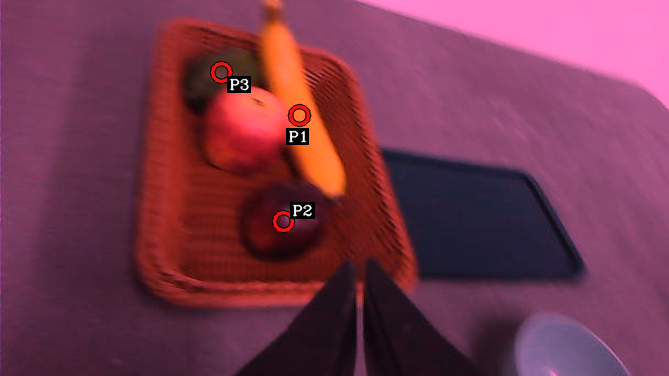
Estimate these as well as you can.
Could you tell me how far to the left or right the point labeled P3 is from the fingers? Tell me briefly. Something like 12.2cm left.
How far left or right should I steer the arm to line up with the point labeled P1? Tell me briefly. Estimate: 5.6cm left.
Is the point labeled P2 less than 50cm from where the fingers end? Yes.
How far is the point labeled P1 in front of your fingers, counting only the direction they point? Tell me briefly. Roughly 33.2cm ahead of the tips.
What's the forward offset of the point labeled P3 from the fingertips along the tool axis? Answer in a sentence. It's 32.9cm.
